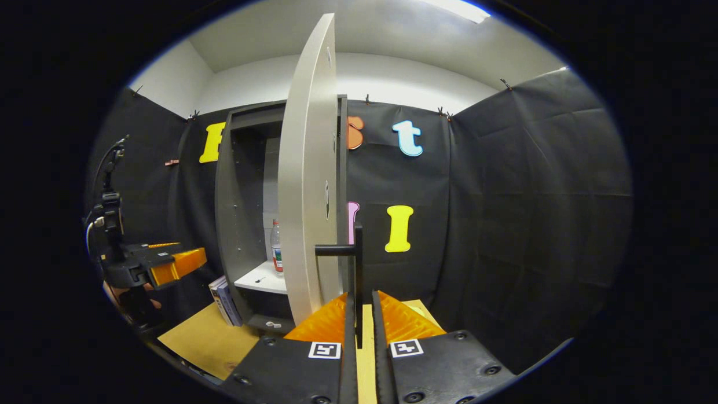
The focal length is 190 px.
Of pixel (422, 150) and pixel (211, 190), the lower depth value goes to pixel (211, 190).
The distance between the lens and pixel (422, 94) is 119.5cm.
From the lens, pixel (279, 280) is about 52.9cm away.
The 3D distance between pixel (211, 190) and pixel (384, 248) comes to 113.7cm.
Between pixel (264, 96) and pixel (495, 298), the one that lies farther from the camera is pixel (264, 96).
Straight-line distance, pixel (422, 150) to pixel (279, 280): 113.1cm.
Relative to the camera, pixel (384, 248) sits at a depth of 110.7cm.
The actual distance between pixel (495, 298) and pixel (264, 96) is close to 198.3cm.
